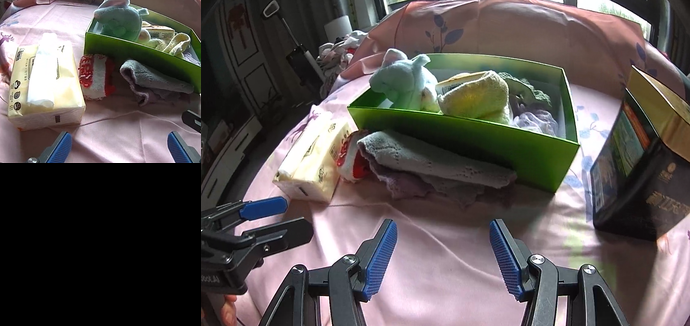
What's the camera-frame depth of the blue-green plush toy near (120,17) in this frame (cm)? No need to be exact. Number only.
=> 21
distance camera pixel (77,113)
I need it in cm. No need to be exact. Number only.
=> 15
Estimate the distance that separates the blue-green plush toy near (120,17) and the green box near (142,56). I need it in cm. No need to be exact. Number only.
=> 8
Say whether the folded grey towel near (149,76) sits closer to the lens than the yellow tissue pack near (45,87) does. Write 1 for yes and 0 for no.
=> 0
